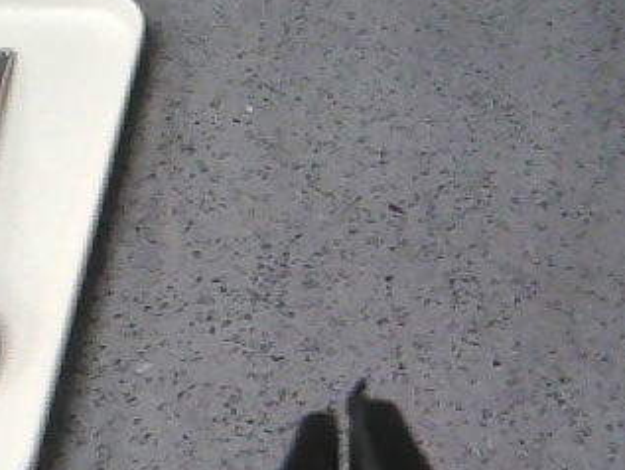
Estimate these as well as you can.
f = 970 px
Is point (610, 249) less than 0.5 metres from the camera? Return a boolean. Answer: True
farther from camera: point (231, 6) than point (482, 155)? Return a boolean. Answer: True
is point (121, 334) behind point (391, 79) depth-wise
Return a boolean. Answer: False
Which is more close to camera, point (99, 139) or point (513, 413)? Answer: Point (513, 413).
Estimate the true distance between point (121, 334) and point (99, 139). Answer: 0.094 metres.
How much distance lies between point (482, 155) and point (391, 79), point to point? Answer: 0.056 metres.
